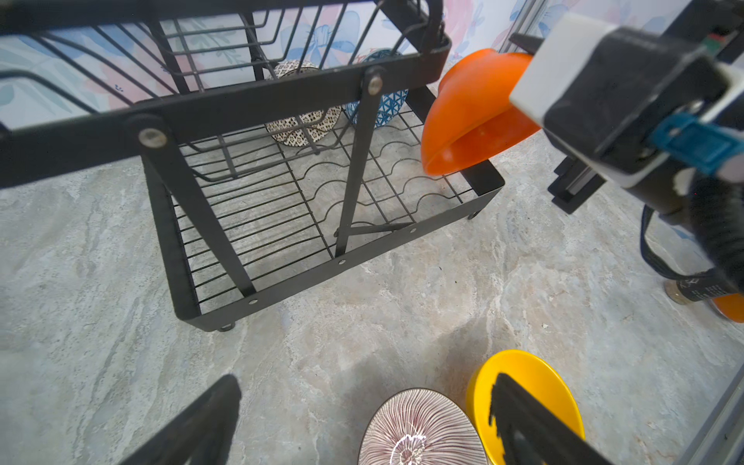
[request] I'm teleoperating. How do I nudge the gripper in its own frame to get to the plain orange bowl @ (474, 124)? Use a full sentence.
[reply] Measured from the fingertips in the gripper's frame, the plain orange bowl @ (474, 124) lies 7.4 centimetres right, 7.3 centimetres up and 12.3 centimetres forward.
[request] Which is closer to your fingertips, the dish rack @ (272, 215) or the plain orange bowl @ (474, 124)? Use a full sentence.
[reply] The hand is nearer to either the dish rack @ (272, 215) or the plain orange bowl @ (474, 124), and that one is the plain orange bowl.
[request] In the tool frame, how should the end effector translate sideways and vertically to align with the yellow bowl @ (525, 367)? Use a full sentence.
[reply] To line the gripper up with the yellow bowl @ (525, 367) in its own frame, it should move 17.3 centimetres right and 15.2 centimetres down.
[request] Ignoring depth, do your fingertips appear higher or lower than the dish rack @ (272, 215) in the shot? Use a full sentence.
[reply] The fingertips are lower in the shot.
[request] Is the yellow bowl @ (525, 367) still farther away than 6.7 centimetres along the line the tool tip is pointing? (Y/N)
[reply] Y
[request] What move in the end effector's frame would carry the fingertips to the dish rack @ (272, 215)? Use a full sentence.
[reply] The hand-frame displacement from the fingertips to the dish rack @ (272, 215) is 12.4 centimetres left, 4.7 centimetres down and 27.2 centimetres forward.
